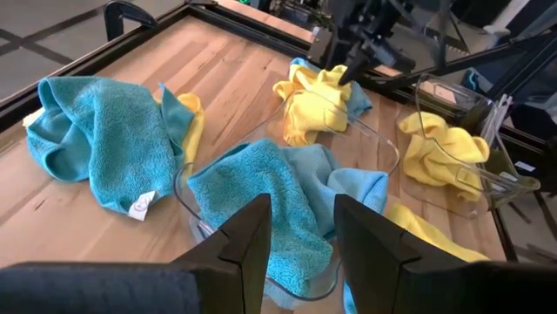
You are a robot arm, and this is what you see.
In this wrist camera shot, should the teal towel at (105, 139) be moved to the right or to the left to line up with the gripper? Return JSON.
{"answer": "right"}
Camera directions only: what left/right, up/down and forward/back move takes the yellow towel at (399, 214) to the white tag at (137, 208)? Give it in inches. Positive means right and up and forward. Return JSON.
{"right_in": -11.9, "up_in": 0.5, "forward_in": -1.2}
